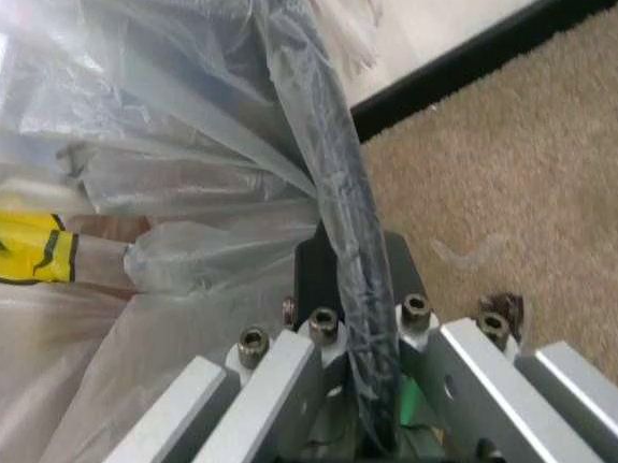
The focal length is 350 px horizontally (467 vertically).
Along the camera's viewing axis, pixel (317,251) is 11.8 cm out.
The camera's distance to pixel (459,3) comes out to 36.0 cm.
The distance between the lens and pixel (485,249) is 38.0 cm.
